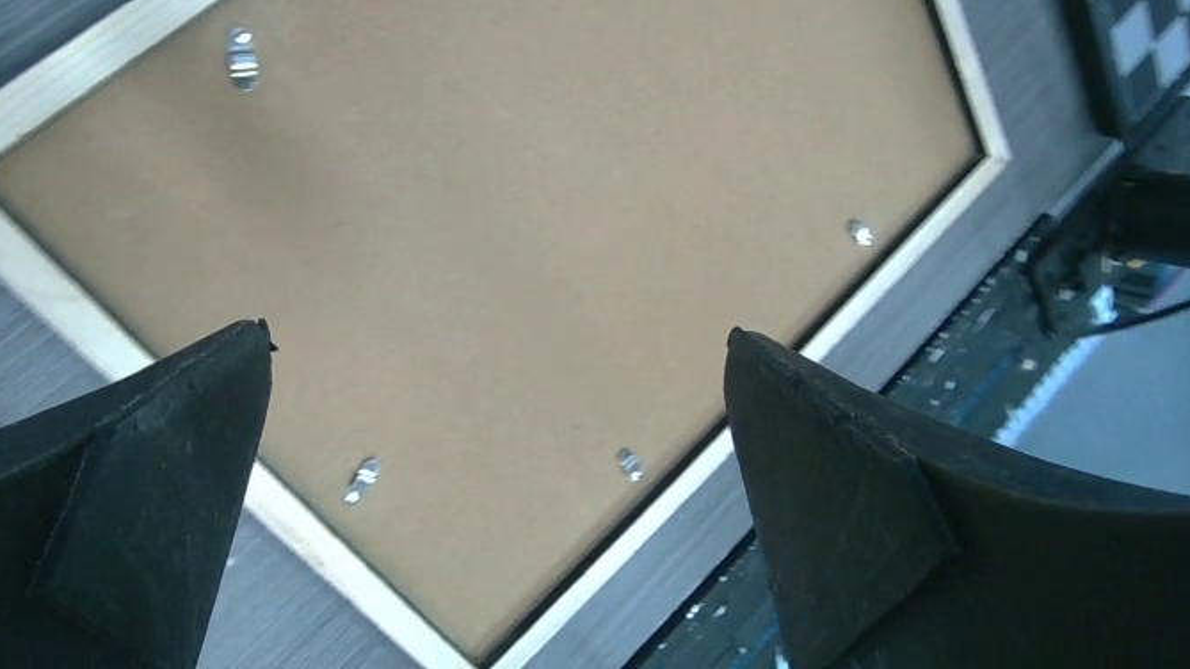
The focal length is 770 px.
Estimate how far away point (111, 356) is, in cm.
27.2
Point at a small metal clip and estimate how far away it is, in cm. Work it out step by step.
Location: (239, 47)
Opposite edges: (243, 27), (243, 91)
Size in pixels = 91 - 27 = 64 px
Physical size ~ 2.4 cm
Distance = focal length * physical size / size in pixels = 770 * 2.4 / 64 = 28.9 cm
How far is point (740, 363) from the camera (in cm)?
13.8
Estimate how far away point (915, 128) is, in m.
0.452
